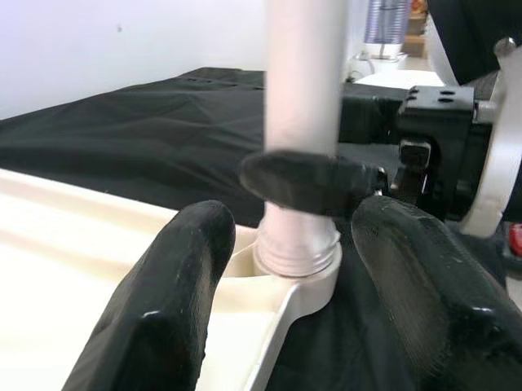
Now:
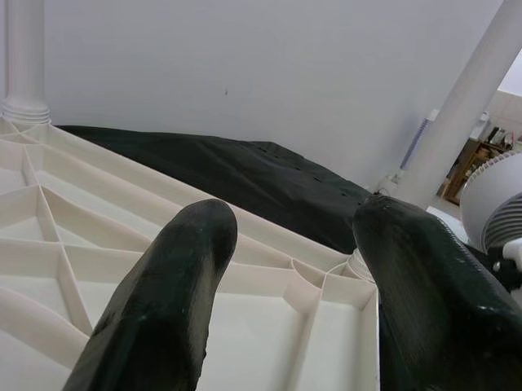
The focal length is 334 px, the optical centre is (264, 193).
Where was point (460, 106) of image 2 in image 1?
out of view
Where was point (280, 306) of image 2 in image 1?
hidden
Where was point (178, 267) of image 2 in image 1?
on the gripper
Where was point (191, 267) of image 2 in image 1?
on the gripper
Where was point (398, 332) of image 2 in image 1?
on the gripper
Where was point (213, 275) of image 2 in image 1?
on the gripper
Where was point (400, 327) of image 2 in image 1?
on the gripper
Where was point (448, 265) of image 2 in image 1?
on the gripper
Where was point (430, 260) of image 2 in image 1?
on the gripper
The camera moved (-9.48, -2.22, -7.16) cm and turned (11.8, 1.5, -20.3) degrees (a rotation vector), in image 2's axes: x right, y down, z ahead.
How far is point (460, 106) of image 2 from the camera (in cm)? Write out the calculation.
Match in image 1: out of view, so can't triangulate
Depth ~ 26.1 cm
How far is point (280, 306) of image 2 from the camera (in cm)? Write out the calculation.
Match in image 1: hidden, so can't triangulate
Depth ~ 24.5 cm
